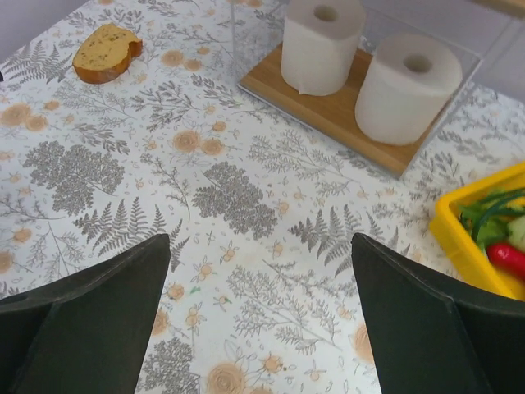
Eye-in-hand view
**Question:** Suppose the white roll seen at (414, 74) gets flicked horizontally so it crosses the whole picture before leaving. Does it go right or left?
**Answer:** left

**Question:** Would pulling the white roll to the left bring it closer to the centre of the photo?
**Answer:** yes

